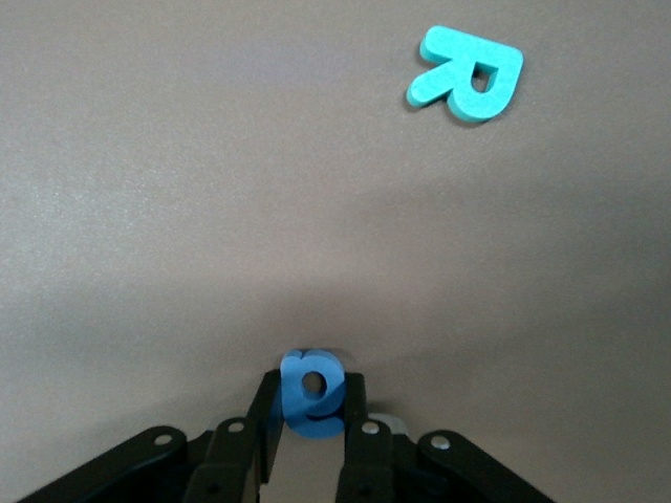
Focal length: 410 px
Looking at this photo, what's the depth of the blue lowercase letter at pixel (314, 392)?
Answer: 0.154 meters
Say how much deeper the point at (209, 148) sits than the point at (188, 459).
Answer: 0.033 meters
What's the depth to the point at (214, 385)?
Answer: 0.157 meters
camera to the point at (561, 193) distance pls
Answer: 0.147 meters
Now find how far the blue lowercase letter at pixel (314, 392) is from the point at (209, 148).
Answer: 0.098 meters
